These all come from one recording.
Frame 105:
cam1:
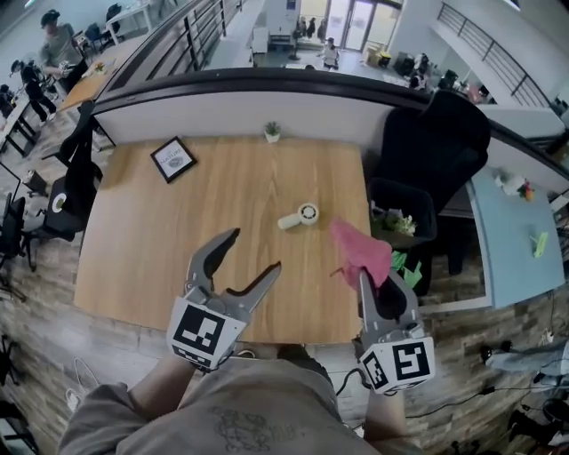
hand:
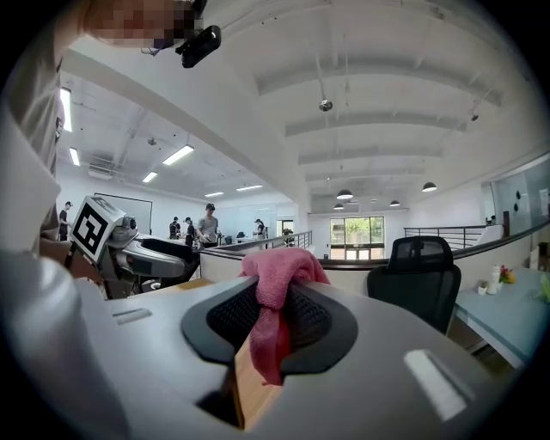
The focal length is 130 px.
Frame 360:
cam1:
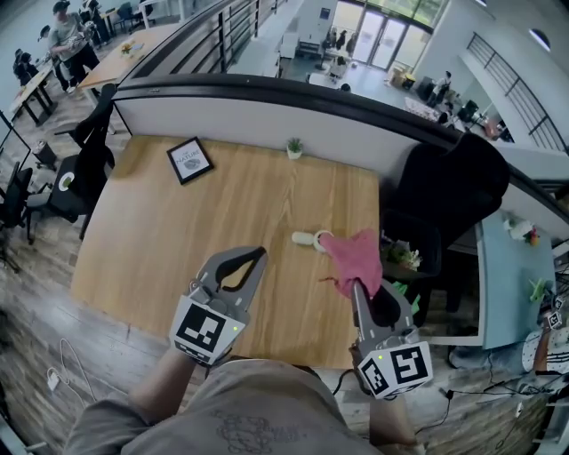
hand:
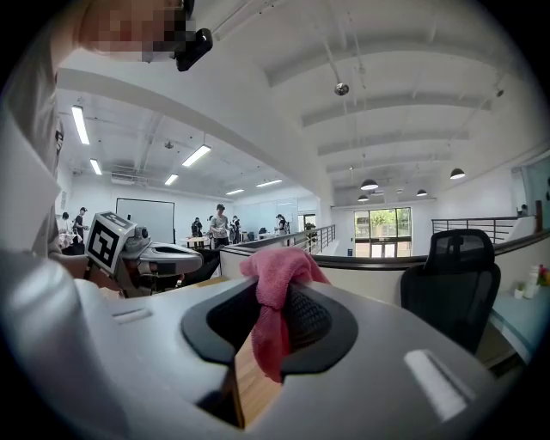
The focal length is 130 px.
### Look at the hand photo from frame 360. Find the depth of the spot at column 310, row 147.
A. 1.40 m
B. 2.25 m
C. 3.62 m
C.

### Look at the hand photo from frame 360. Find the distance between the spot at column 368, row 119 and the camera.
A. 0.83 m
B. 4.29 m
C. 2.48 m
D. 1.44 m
C.

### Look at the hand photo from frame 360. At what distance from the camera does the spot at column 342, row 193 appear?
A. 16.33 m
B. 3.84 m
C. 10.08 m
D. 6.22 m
D.

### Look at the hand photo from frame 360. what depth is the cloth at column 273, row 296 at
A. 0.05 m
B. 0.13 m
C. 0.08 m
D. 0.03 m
C.

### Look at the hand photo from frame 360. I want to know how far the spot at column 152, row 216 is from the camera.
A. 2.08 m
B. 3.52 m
A.

